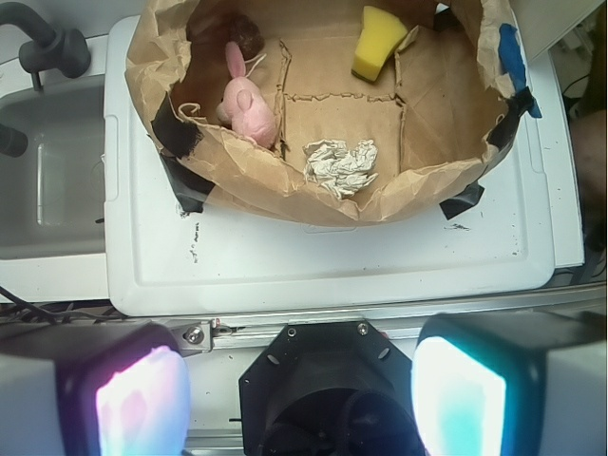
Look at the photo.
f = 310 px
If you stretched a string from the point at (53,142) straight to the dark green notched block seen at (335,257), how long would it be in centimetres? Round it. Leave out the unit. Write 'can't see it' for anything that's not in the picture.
can't see it
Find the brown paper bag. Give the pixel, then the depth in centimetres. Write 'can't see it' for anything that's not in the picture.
(285,195), 16 cm
